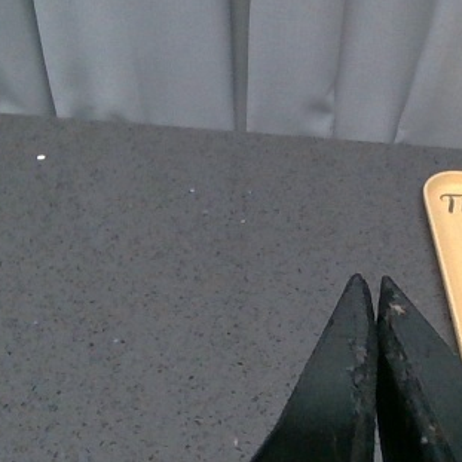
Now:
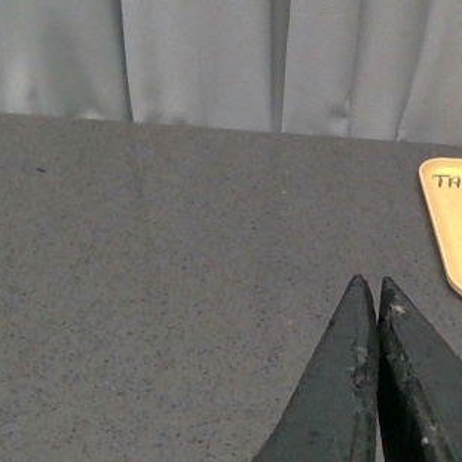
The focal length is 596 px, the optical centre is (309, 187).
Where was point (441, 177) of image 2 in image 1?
[453, 197]
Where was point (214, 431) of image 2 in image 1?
out of view
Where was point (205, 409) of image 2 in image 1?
out of view
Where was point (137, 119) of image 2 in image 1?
[60, 113]
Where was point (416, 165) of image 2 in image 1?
[420, 180]
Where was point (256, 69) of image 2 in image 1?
[210, 51]
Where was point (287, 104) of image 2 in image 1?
[253, 97]
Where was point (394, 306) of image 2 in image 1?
on the gripper
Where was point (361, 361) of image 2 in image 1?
on the gripper
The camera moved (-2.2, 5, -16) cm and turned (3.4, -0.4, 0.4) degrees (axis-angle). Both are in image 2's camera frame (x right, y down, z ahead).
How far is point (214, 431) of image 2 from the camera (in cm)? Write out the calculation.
Match in image 1: out of view, so can't triangulate
Estimated depth ≈ 38.4 cm
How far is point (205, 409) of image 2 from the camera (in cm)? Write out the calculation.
Match in image 1: out of view, so can't triangulate
Estimated depth ≈ 39.9 cm
